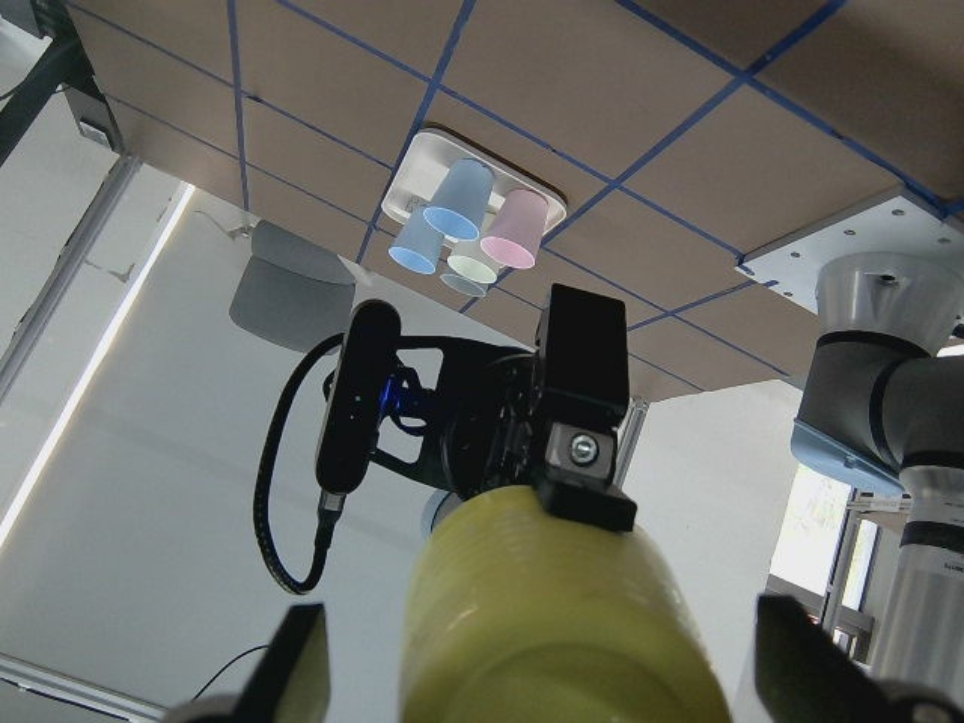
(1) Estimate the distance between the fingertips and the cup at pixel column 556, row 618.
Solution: I estimate 0.4 cm.
